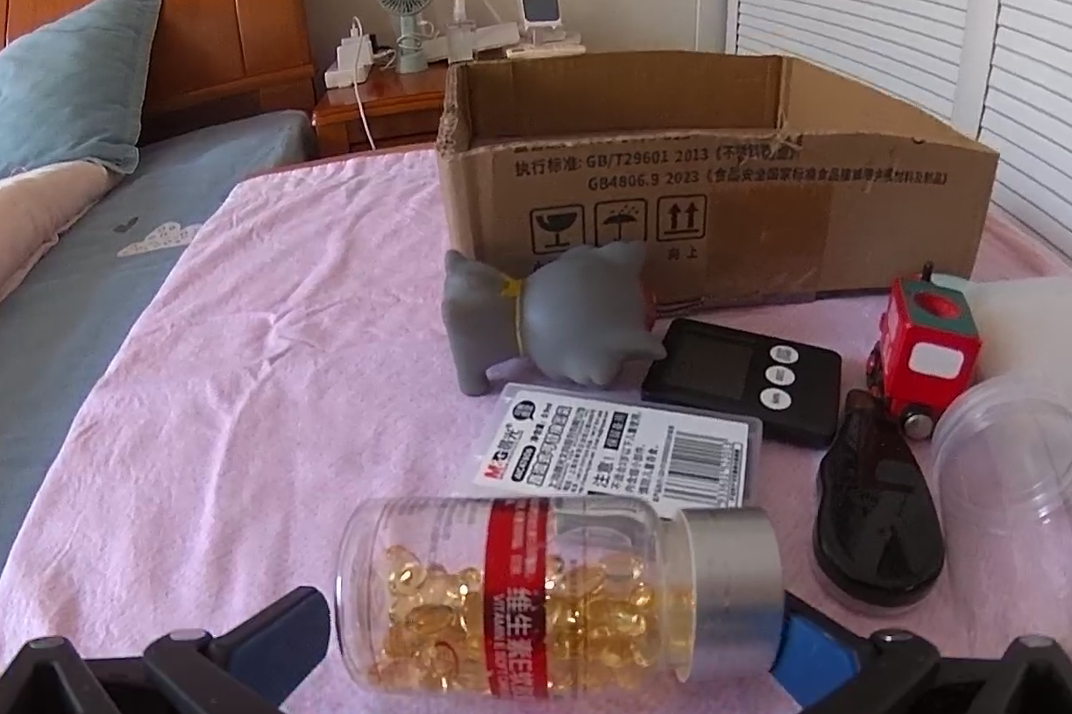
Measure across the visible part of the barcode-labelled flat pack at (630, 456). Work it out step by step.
Actual size ≈ 8.0 cm
Opposite edges: (491, 434), (749, 475)
Size in pixels = sqrt((749 - 491)^2 + (475 - 434)^2) = 261 px
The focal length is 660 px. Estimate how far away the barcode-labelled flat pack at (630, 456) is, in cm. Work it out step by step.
Depth = focal length * actual size / size in pixels = 660 * 8.0 / 261 = 20.2 cm
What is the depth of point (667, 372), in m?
0.23
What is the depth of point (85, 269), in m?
0.56
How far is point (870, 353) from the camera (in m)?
0.25
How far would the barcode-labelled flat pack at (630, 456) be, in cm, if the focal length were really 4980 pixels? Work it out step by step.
Depth = focal length * actual size / size in pixels = 4980 * 8.0 / 261 = 152.6 cm
